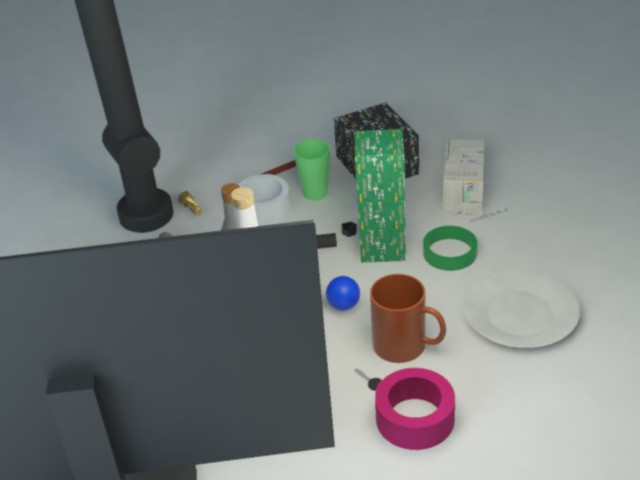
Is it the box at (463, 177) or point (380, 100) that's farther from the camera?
point (380, 100)

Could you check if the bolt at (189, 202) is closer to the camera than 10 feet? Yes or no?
Yes.

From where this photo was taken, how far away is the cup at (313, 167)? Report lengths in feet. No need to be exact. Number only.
6

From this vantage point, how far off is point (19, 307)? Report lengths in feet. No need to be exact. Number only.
4

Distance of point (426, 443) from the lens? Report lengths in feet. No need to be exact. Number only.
5

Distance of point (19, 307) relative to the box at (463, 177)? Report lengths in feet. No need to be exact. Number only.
3

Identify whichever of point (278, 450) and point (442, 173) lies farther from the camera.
point (442, 173)

